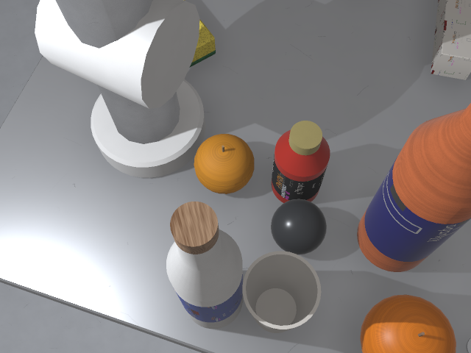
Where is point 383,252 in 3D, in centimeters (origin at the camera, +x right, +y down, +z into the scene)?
(14.4, 7.4, 51.3)

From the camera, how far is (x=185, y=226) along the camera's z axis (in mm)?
331

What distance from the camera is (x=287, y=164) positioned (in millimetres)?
509

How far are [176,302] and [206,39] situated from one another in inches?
12.29

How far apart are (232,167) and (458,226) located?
0.726ft

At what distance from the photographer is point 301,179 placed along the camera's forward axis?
0.52m

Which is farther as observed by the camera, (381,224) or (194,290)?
(381,224)

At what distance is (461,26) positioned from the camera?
63.1cm

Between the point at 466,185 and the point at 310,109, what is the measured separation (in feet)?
0.95

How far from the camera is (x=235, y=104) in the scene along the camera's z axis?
63.8cm

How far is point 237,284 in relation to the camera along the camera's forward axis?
1.367 ft

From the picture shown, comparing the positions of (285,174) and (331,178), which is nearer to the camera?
(285,174)

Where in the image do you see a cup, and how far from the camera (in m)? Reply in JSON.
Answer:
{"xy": [281, 291], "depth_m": 0.540}

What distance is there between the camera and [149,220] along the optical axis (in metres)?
0.58

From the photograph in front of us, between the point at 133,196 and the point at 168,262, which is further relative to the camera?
the point at 133,196

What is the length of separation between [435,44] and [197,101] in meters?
0.31

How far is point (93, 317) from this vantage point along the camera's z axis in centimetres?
141.8

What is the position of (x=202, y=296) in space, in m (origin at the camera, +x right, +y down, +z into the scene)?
(-0.025, 0.091, 0.399)
